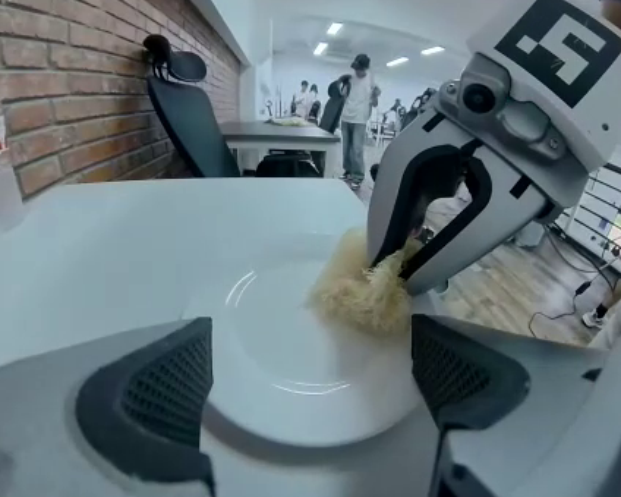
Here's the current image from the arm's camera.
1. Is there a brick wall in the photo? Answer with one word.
Yes
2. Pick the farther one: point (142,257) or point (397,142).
Point (142,257)
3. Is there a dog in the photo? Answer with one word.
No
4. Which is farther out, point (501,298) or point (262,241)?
Point (501,298)
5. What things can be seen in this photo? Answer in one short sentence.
A white plate on a white table, a shaggy tan sponge-like item held by a gripper, dark office chairs, a desk, a brick wall, and people in the background.
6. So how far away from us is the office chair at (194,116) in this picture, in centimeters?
Around 65.7 cm
